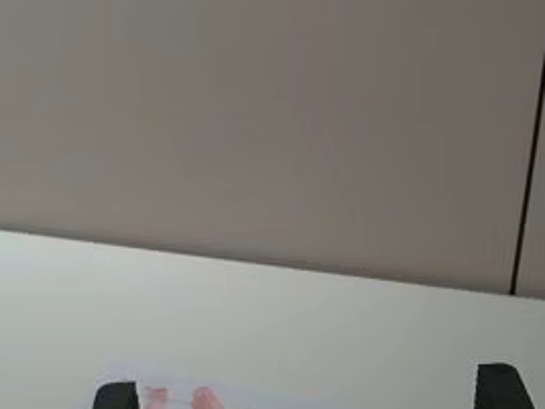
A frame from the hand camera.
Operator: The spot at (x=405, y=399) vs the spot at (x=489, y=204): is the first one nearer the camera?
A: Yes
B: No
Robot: A
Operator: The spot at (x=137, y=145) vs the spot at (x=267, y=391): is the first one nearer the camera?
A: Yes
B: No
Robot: B
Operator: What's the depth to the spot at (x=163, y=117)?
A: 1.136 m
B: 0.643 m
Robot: B
